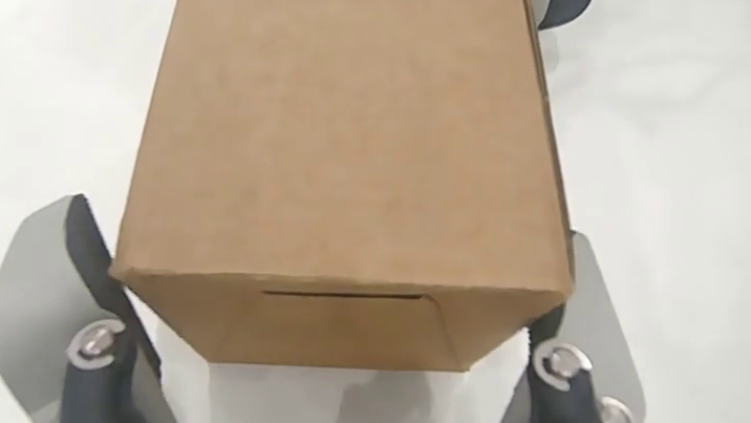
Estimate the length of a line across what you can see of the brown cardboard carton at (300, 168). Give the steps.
Actual size ≈ 8.2 cm
Endpoints: (136, 161), (560, 181)
Size in pixels = √((560 − 136)² + (181 − 161)²) = 424 px
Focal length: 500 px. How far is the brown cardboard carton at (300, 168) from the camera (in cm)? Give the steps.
Depth = focal length × actual size ÷ size in pixels = 500 × 8.2 ÷ 424 = 9.7 cm
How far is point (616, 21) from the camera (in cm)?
22.8
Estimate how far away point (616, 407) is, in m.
0.08
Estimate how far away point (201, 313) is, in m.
0.11
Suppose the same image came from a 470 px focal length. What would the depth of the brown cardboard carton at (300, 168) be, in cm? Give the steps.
Depth = focal length × actual size ÷ size in pixels = 470 × 8.2 ÷ 424 = 9.1 cm
